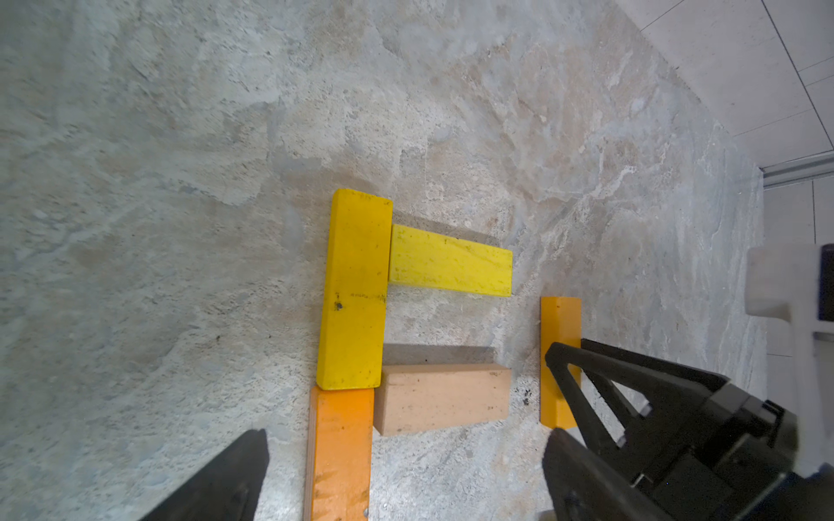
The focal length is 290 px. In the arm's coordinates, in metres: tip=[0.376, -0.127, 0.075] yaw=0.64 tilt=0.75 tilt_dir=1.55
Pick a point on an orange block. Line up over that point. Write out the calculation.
Orange block: pixel (340, 436)
Spot straight below the gripper: (354, 397)
Offset right in the image ≈ -0.006 m
Offset up in the image ≈ -0.016 m
Image right, in the arm's axes = (cos(yaw), sin(yaw)) = (cos(0.64), sin(0.64)) = (0.802, 0.597)
Image up, in the arm's axes = (-sin(yaw), cos(yaw)) = (-0.597, 0.802)
Move = offset right × image right + offset up × image up = -0.006 × (0.802, 0.597) + (-0.016) × (-0.597, 0.802) = (0.005, -0.016) m
New position = tip + move = (0.376, -0.127) + (0.005, -0.016) = (0.381, -0.143) m
Length of the move = √(0.005² + (-0.016)²) = 0.017 m
Lined up already (within 0.02 m)? 0.017 < 0.02, so yes
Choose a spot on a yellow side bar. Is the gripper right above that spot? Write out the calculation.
Yellow side bar: pixel (438, 261)
Spot straight below the gripper: (354, 397)
Offset right in the image ≈ 0.046 m
Offset up in the image ≈ 0.063 m
Image right, in the arm's axes = (cos(yaw), sin(yaw)) = (cos(0.64), sin(0.64)) = (0.802, 0.597)
Image up, in the arm's axes = (-sin(yaw), cos(yaw)) = (-0.597, 0.802)
Move = offset right × image right + offset up × image up = 0.046 × (0.802, 0.597) + 0.063 × (-0.597, 0.802) = (-0.001, 0.078) m
New position = tip + move = (0.376, -0.127) + (-0.001, 0.078) = (0.375, -0.049) m
Length of the move = √((-0.001)² + 0.078²) = 0.078 m
Lined up (within 0.02 m)? 0.078 ≥ 0.02, so no
